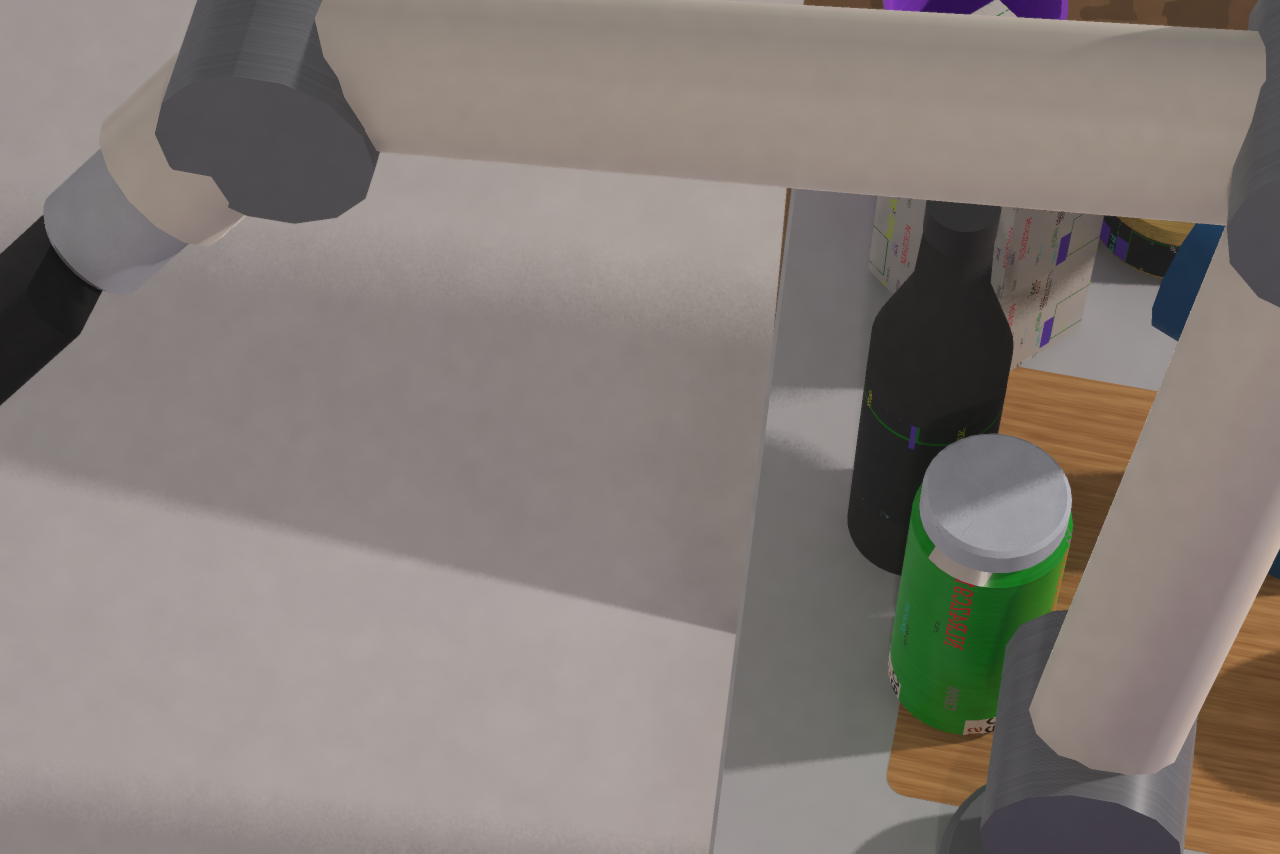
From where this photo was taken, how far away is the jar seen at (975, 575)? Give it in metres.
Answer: 1.40 m
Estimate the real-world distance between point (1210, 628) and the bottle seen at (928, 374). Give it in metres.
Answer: 0.25 m
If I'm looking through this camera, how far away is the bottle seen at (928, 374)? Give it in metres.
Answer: 1.43 m
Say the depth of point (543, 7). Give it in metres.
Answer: 1.15 m
